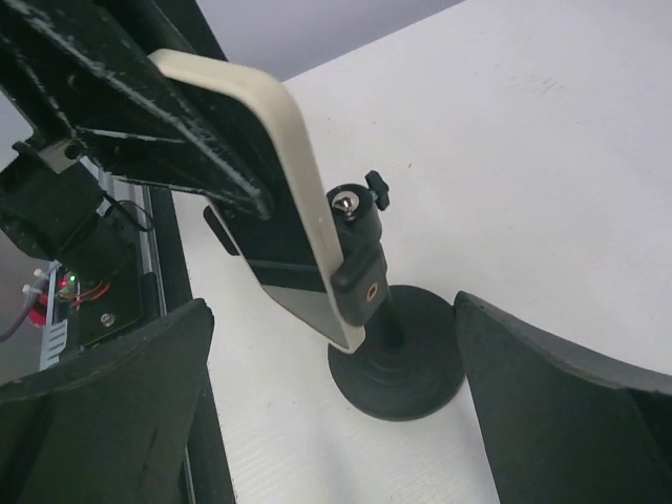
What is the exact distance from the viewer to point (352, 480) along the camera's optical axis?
28.3 cm

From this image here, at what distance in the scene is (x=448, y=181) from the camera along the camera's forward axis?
430 millimetres

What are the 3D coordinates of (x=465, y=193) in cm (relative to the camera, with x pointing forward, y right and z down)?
(41.5, 13.0, -6.5)

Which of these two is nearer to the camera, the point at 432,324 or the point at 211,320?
the point at 211,320

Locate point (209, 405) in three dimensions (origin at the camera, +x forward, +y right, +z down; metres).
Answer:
(0.342, -0.107, 0.124)

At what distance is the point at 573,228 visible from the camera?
0.36 metres

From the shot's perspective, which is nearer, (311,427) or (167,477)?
(167,477)

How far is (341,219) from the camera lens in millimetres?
183

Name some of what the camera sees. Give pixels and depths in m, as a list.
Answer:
- phone stand [397,362]: 0.309 m

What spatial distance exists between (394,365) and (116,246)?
32.0 cm

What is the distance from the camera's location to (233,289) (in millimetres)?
411

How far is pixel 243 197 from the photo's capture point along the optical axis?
145mm

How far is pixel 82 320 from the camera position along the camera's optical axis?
0.41 metres

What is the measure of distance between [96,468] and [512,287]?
1.073 feet

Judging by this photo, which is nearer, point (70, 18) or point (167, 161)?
point (70, 18)

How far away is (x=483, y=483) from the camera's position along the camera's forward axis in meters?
0.26

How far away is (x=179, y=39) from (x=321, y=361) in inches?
10.46
